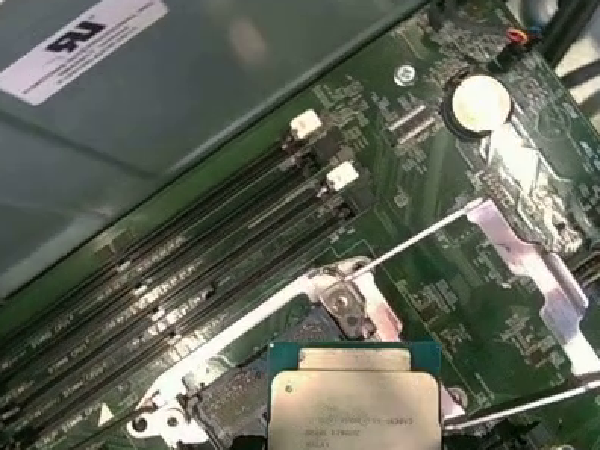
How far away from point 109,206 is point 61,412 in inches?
2.98

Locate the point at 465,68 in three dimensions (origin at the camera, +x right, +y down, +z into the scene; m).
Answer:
(0.057, -0.053, 0.204)

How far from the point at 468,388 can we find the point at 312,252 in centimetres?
7.2

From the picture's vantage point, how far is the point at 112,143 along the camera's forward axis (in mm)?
151

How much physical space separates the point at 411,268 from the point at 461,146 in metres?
0.046

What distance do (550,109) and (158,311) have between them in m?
0.154

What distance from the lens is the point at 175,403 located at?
0.673 feet

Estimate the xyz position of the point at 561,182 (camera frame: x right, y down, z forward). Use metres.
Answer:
(0.092, -0.015, 0.208)

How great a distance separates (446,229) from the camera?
0.209 metres

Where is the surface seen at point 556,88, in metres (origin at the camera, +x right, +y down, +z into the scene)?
(0.091, -0.048, 0.209)

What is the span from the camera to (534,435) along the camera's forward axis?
0.616ft

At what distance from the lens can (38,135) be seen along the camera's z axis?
12.3 cm

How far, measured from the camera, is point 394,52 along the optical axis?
211mm

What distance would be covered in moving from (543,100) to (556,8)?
42mm

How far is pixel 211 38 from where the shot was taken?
13.3 centimetres

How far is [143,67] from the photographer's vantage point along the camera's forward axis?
125 millimetres

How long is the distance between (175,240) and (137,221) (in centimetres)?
1.5

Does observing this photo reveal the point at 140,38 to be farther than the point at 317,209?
No

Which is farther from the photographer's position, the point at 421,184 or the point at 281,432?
the point at 421,184

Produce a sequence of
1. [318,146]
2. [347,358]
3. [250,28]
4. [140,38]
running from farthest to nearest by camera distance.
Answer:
[318,146] > [347,358] > [250,28] > [140,38]

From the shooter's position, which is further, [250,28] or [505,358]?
[505,358]

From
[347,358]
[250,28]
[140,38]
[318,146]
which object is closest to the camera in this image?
[140,38]

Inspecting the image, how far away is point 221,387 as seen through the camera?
20.7cm
